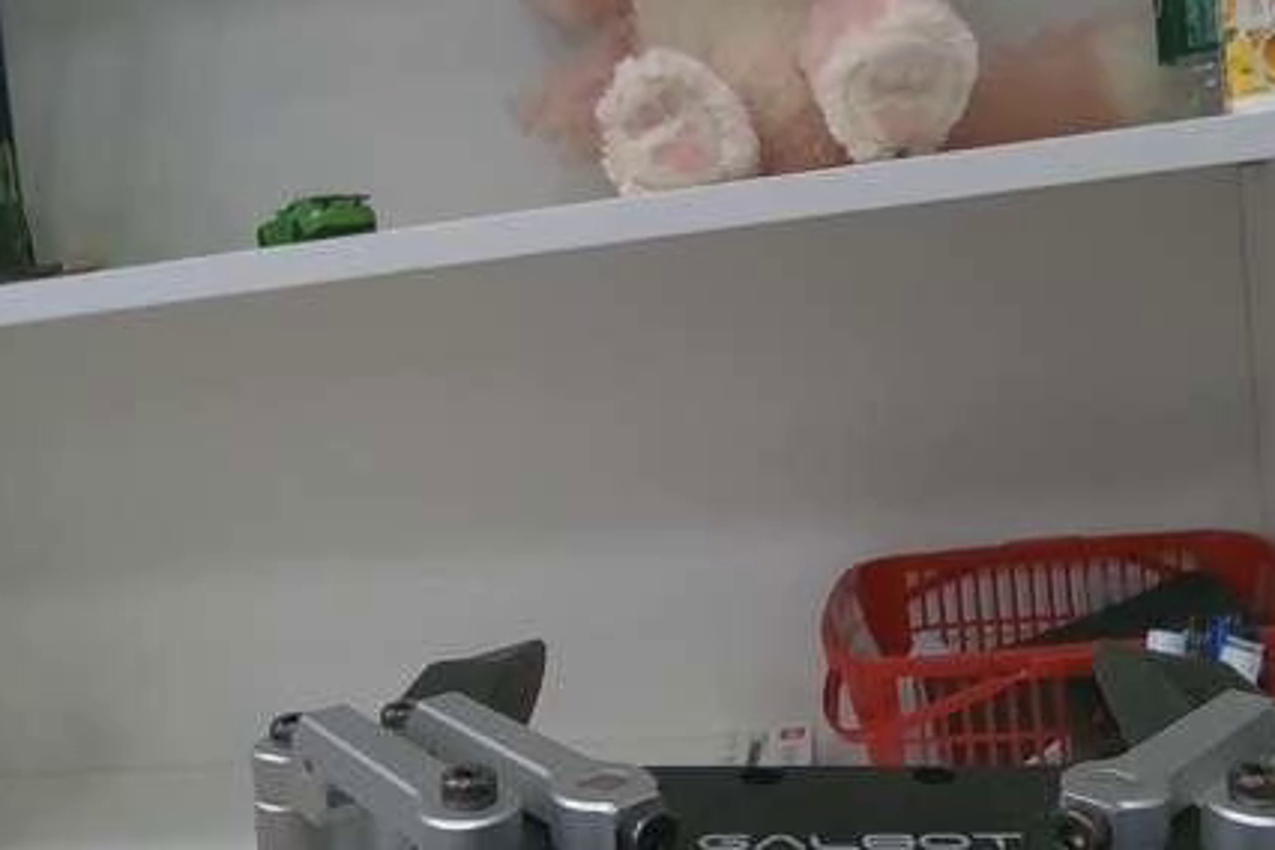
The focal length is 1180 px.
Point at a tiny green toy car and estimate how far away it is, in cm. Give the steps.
Pixel: (333, 213)
Endpoints: (262, 226), (371, 209)
Size in pixels = √((371 - 262)² + (226 - 209)²) = 110 px
Actual size ≈ 5.8 cm
Depth = focal length · actual size / size in pixels = 1180 · 5.8 / 110 = 62.2 cm
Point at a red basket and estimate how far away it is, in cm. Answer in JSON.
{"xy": [986, 704], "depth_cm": 56.0}
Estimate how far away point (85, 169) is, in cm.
77.7
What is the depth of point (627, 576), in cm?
76.5
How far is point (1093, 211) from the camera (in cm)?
68.8
